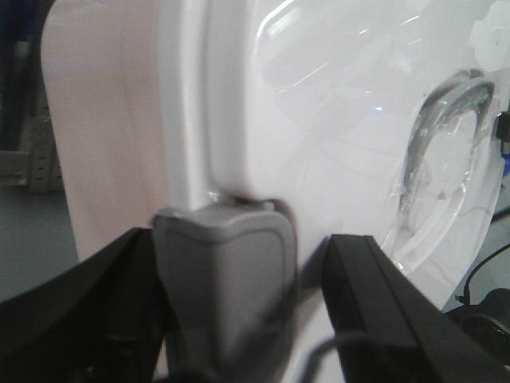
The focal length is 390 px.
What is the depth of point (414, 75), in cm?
15.2
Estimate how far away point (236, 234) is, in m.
0.09
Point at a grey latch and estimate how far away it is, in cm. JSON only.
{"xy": [227, 257], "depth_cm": 8.7}
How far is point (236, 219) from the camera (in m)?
0.09
